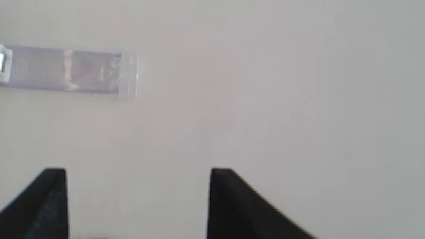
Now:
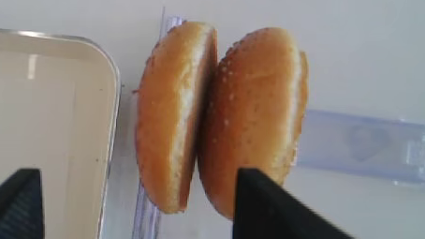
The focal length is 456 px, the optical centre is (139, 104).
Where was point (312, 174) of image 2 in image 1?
[39, 94]
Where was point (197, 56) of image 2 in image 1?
out of view
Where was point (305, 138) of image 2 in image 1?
[33, 68]
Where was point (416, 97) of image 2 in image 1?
[106, 35]
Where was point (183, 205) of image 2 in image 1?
out of view
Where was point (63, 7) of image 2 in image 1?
out of view
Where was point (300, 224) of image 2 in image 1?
on the gripper
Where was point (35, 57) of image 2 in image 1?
out of view
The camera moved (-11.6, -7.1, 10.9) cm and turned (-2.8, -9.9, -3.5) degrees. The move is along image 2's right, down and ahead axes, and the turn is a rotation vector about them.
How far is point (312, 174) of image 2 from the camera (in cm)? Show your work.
In image 1: (39, 94)
Lens distortion: small
Corrected for the turn = (39, 94) rotated by (2.8, 9.9, 3.5) degrees = (121, 68)
Shift in x = 121 − 312 = -191 px
Pixels from centre = 121 − 139 = -18 px
Depth = (focal length × move right − pixels from centre × move ahead) / shift = (456 × (-11.6) − (-18) × 10.9) / (-191) = (-5289.6 − (-196.2)) / (-191) = -5093.4 / (-191) = 26.7 cm
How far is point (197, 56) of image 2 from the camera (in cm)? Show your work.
In image 1: out of view, so can't triangulate
Estimated depth ≈ 19.0 cm
